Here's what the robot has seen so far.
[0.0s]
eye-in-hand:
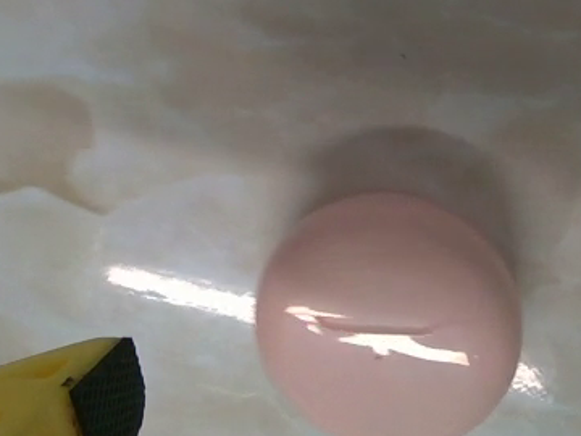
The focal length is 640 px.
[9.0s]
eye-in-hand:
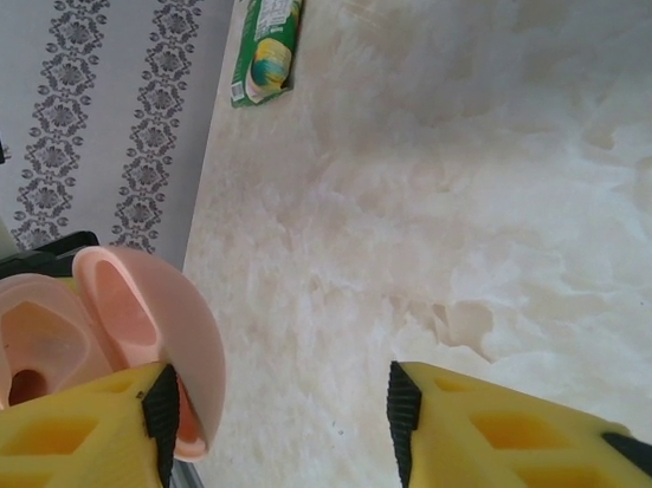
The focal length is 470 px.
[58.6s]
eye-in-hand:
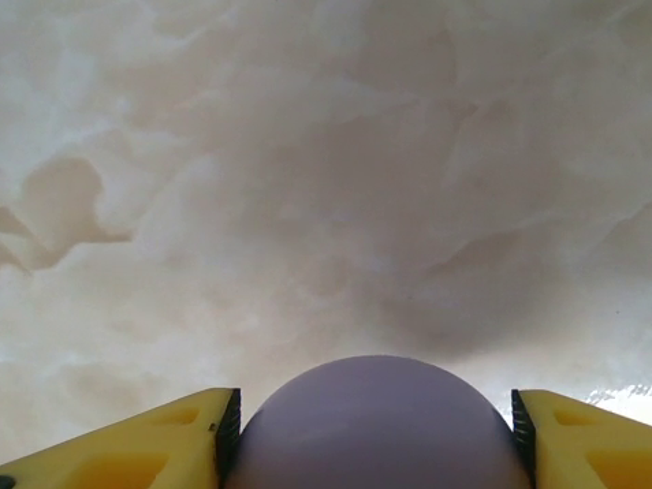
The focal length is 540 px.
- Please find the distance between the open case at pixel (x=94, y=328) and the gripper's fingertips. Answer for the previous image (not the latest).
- About 1.7 inches
